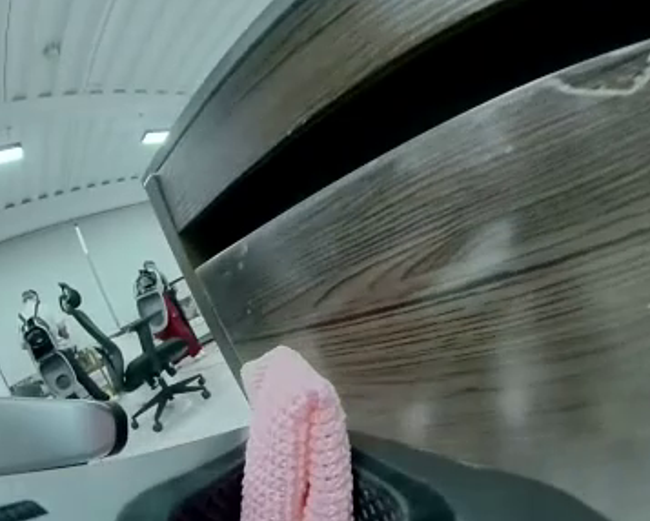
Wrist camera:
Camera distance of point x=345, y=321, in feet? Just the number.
0.4
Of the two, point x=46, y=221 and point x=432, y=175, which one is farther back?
point x=46, y=221
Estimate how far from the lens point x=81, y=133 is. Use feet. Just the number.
7.4
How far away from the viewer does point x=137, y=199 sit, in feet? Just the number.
12.5
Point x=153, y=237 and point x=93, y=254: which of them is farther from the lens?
point x=153, y=237
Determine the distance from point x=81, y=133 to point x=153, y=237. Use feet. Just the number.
6.6
